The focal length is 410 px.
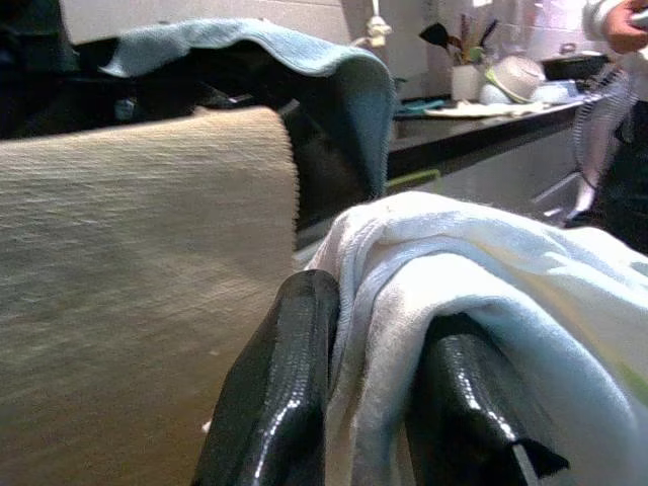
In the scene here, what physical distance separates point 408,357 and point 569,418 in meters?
0.03

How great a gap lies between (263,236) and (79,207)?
7.2 cm

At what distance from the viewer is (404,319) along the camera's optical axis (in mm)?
66

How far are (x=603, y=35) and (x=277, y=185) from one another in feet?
3.04

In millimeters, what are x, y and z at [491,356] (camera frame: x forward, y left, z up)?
(62, -25, -17)

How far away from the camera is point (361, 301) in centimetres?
7.7

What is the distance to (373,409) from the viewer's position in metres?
0.07

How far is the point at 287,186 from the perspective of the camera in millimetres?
181

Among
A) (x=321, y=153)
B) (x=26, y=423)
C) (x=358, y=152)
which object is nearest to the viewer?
(x=26, y=423)

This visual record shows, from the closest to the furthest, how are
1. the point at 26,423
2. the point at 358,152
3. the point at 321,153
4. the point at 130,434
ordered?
the point at 26,423 < the point at 130,434 < the point at 321,153 < the point at 358,152

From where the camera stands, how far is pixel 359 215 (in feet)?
0.29

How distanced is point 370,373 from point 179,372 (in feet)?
0.36

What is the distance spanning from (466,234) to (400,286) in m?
0.02

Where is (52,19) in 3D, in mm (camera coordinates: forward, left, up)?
(441, 294, 244)

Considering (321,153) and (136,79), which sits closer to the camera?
(321,153)

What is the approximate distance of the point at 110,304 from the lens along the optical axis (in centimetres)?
13.3

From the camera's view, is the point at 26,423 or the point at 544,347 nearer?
the point at 544,347

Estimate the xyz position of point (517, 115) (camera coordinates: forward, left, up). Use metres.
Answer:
(0.978, -0.461, 0.312)

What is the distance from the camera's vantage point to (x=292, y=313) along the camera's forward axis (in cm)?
7.3

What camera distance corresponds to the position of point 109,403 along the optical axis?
5.39 inches

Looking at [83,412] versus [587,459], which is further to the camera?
[83,412]

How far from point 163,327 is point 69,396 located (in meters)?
0.03

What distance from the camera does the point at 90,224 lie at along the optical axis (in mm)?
127
